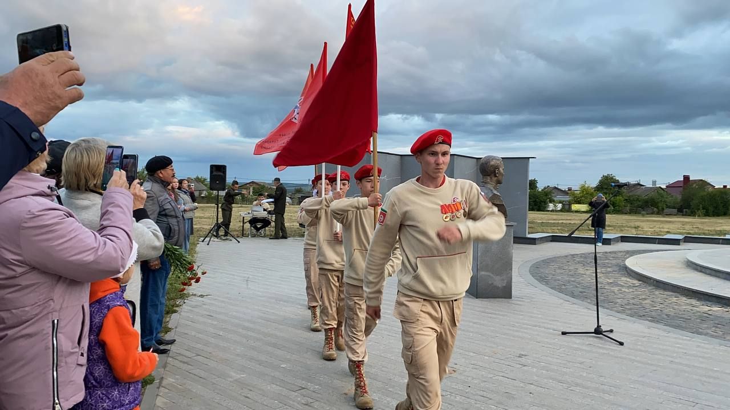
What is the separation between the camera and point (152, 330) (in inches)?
231

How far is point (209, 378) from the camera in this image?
530 cm

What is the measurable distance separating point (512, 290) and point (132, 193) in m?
8.55

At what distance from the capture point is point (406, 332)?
3.76m

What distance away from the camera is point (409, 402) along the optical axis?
154 inches

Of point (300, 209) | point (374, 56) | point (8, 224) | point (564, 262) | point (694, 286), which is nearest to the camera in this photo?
point (8, 224)

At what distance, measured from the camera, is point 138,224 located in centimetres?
344

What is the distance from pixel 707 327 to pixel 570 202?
60.9 meters

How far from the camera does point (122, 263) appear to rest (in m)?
2.40

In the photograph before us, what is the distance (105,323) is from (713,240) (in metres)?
24.9

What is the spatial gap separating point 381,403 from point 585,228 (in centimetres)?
2867

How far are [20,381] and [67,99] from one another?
3.88 feet

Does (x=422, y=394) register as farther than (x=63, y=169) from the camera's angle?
Yes

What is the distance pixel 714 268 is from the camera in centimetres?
1205

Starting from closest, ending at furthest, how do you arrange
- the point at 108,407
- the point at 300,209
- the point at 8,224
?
the point at 8,224
the point at 108,407
the point at 300,209

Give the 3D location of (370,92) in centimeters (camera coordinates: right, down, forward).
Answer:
(5, -103, 521)

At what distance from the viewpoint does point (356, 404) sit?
4.61 metres

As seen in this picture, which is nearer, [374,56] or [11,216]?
[11,216]

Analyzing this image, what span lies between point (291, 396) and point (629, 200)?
57508mm

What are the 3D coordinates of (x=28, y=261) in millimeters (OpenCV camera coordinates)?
(-1267, 212, 2143)

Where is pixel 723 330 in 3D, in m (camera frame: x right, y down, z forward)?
(4.87, 1.71, 7.72)

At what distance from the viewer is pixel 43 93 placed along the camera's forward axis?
1743mm

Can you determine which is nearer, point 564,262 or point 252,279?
point 252,279
